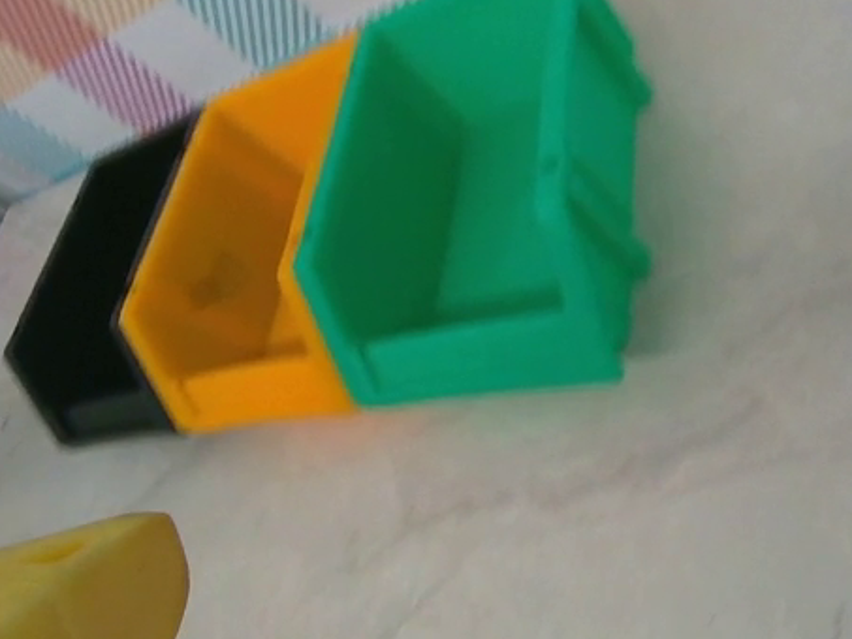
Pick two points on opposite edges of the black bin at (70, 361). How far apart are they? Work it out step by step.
Physical span ≈ 17.9 cm
Opposite edges: (85, 442), (106, 157)
Span in the image = √((106 − 85)² + (442 − 157)²) = 286 px
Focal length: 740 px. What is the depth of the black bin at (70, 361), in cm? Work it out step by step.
Distance from the camera = focal length × physical span / span in the image = 740 × 17.9 / 286 = 46.3 cm
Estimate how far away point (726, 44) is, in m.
0.333
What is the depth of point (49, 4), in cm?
57.7
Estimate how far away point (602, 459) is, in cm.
27.1
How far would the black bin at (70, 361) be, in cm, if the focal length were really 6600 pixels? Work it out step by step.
Distance from the camera = focal length × physical span / span in the image = 6600 × 17.9 / 286 = 413.1 cm
